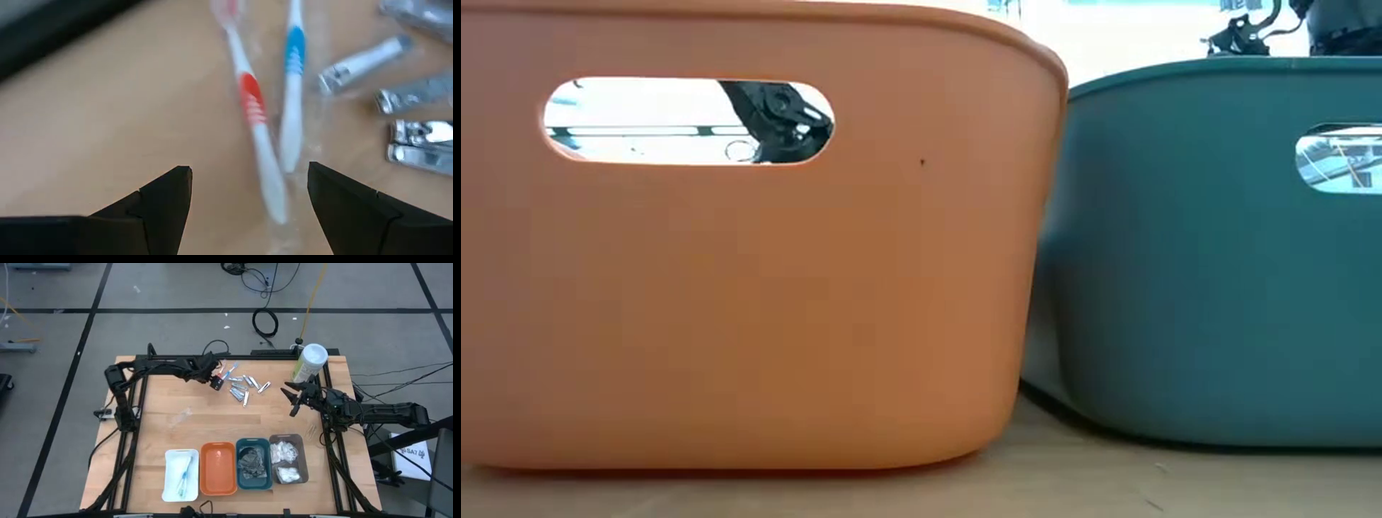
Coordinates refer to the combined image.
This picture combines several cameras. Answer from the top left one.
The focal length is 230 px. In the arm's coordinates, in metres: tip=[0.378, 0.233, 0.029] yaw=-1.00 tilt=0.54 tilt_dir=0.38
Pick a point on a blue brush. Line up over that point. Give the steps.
Blue brush: at (291, 92)
Spot straight below the gripper: (240, 170)
Gap right in the image ≈ 0.031 m
Gap up in the image ≈ 0.047 m
Image right, in the arm's axes = (cos(yaw), sin(yaw)) = (cos(-1.00), sin(-1.00)) = (0.540, -0.841)
Image up, in the arm's axes = (-sin(yaw), cos(yaw)) = (0.841, 0.540)
Move = gap right · image right + gap up · image up = 0.031 · (0.540, -0.841) + 0.047 · (0.841, 0.540) = (0.056, -0.001) m
Target = tip + move = (0.378, 0.233) + (0.056, -0.001) = (0.434, 0.232) m
Length of the move = √(0.056² + (-0.001)²) = 0.056 m
Lined up before moving (within 0.02 m)? 0.056 ≥ 0.02, so no
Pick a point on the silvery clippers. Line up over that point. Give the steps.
Silvery clippers: at (361, 65)
Spot straight below the gripper: (240, 170)
Gap right in the image ≈ 0.075 m
Gap up in the image ≈ 0.063 m
Image right, in the arm's axes = (cos(yaw), sin(yaw)) = (cos(-1.00), sin(-1.00)) = (0.540, -0.841)
Image up, in the arm's axes = (-sin(yaw), cos(yaw)) = (0.841, 0.540)
Move = gap right · image right + gap up · image up = 0.075 · (0.540, -0.841) + 0.063 · (0.841, 0.540) = (0.093, -0.029) m
Target = tip + move = (0.378, 0.233) + (0.093, -0.029) = (0.471, 0.204) m
Length of the move = √(0.093² + (-0.029)²) = 0.097 m
Lined up before moving (within 0.02 m)? 0.097 ≥ 0.02, so no
